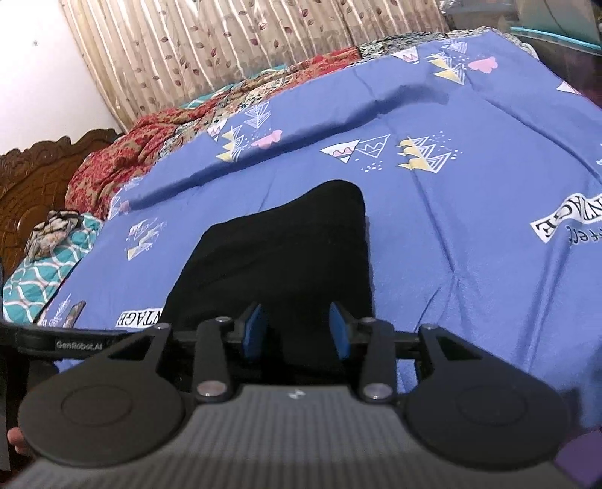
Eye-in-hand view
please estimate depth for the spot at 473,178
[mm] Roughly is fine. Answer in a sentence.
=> Measured from the camera, the spot at 473,178 is 296 mm away.
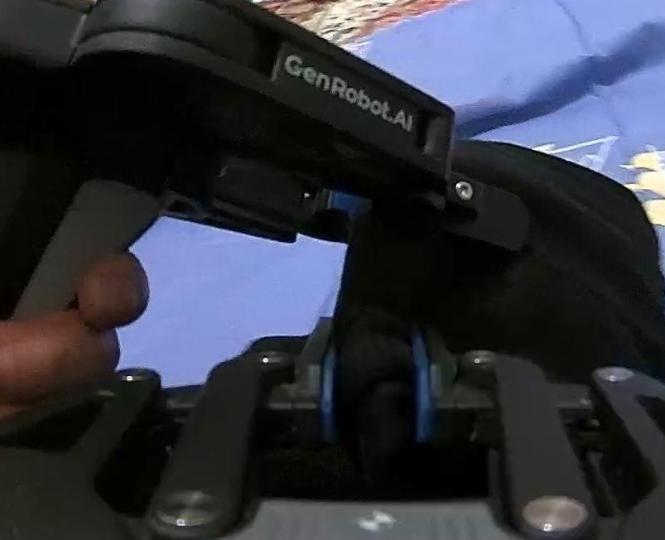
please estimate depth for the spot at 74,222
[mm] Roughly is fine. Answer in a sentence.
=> Measured from the camera, the spot at 74,222 is 124 mm away.
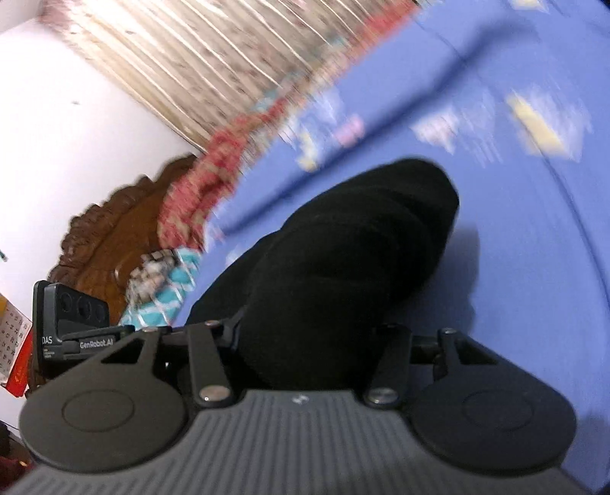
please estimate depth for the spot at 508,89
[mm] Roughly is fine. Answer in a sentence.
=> Measured from the camera, the spot at 508,89 is 302 mm away.
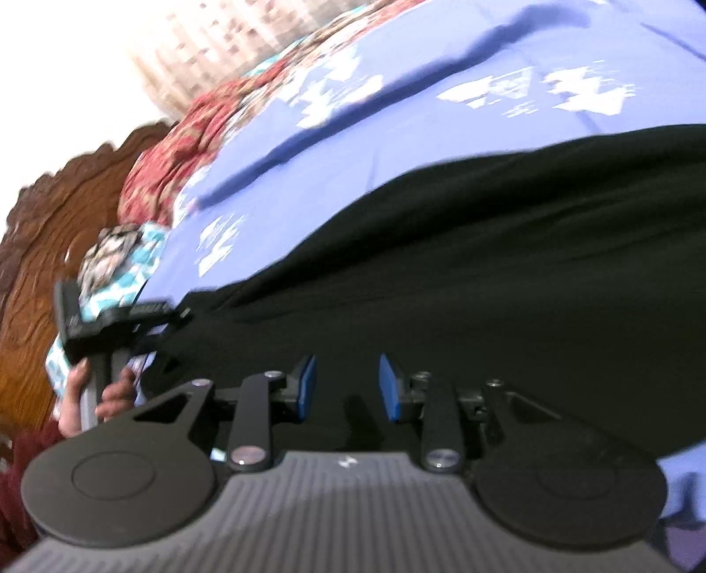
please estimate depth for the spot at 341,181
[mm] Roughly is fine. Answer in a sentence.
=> Measured from the camera, the spot at 341,181 is 432 mm away.
